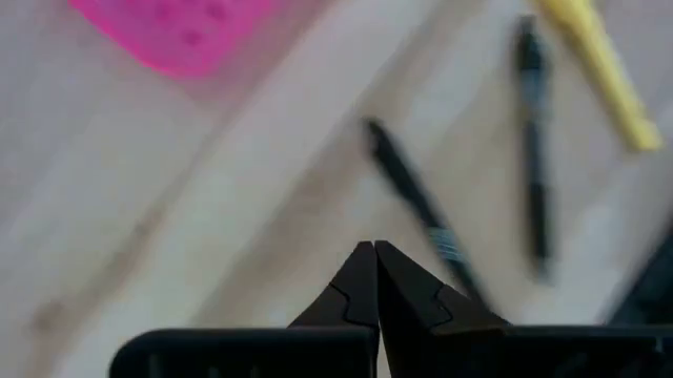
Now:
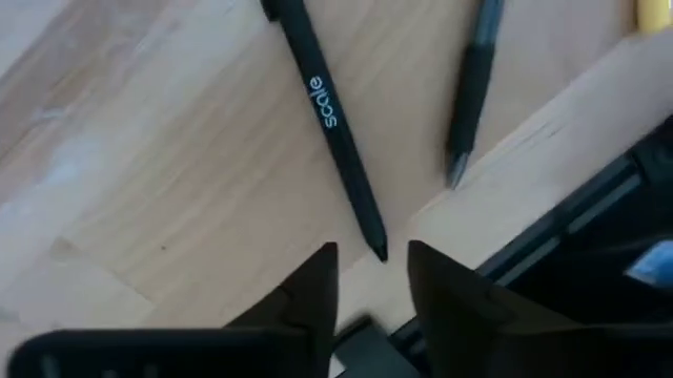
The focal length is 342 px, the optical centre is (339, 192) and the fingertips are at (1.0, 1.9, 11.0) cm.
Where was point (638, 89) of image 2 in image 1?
[652, 188]
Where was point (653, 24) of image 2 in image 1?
[645, 146]
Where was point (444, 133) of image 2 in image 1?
[530, 245]
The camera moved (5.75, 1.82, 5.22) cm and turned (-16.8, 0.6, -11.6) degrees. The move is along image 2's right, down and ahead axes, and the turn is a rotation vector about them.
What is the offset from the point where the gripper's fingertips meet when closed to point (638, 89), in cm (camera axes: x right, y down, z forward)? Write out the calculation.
Match in image 1: (652, 188)
Lens distortion: small
Corrected for the turn = (652, 188) rotated by (16.8, -0.6, 11.6) degrees = (656, 151)
Parallax in y = 151 - 89 = 62 px
Pixels from centre = 151 - 192 = -41 px
Depth = (focal length * move down - pixels from centre * move ahead) / parallax = (342 * 1.82 - (-41) * 5.22) / 62 = (622.44 - (-214.02)) / 62 = 836.46 / 62 = 13.5 cm
Right of the camera: about 12.0 cm
Down from the camera: about -4.1 cm
From the fingertips = (right, down, depth) - fingertips = (12.0, -4.1, 13.5) - (1.0, 1.9, 11.0) = (11.0, -6.0, 2.5) cm
Between the fingers? no
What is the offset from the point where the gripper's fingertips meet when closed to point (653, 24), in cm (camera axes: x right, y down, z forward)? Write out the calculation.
Match in image 1: (645, 146)
Lens distortion: small
Corrected for the turn = (645, 146) rotated by (16.8, -0.6, 11.6) degrees = (670, 107)
Parallax in y = 107 - 24 = 83 px
Pixels from centre = 107 - 192 = -85 px
Depth = (focal length * move down - pixels from centre * move ahead) / parallax = (342 * 1.82 - (-85) * 5.22) / 83 = (622.44 - (-443.7)) / 83 = 1066.14 / 83 = 12.8 cm
Right of the camera: about 11.9 cm
Down from the camera: about -6.4 cm
From the fingertips = (right, down, depth) - fingertips = (11.9, -6.4, 12.8) - (1.0, 1.9, 11.0) = (10.9, -8.3, 1.8) cm
Between the fingers? no
